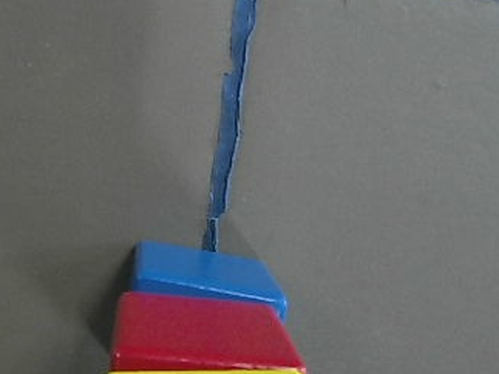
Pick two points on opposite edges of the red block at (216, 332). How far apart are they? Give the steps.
Physical size ≈ 5.1 cm
Edges: (115, 331), (288, 334)
Size in the image = sqrt((288 - 115)^2 + (334 - 331)^2) = 173 px
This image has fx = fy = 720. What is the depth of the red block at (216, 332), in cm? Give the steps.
Distance = focal length * physical size / size in the image = 720 * 5.1 / 173 = 21.2 cm
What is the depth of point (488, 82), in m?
0.29
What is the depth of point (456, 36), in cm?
28.5
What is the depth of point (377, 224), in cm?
28.4
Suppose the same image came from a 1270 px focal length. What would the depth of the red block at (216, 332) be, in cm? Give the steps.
Distance = focal length * physical size / size in the image = 1270 * 5.1 / 173 = 37.4 cm
